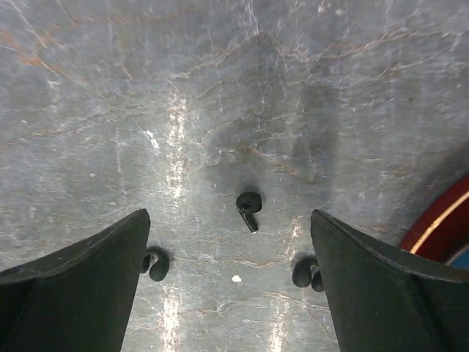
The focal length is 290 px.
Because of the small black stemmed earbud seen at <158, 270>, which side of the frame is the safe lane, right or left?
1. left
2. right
2. right

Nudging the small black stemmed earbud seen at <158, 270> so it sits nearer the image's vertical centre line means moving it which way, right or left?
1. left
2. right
2. right

